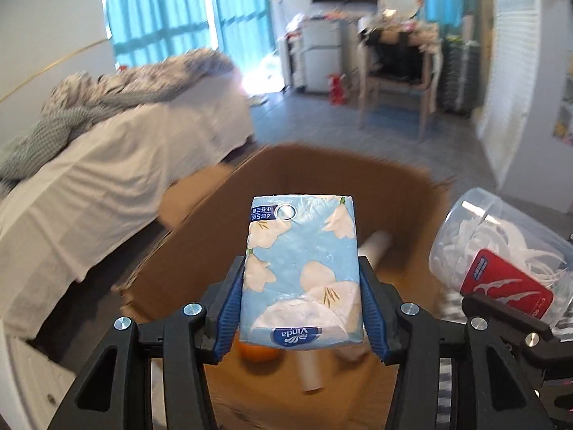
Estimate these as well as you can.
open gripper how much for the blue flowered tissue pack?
0.049 m
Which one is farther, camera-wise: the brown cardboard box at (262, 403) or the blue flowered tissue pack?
the brown cardboard box
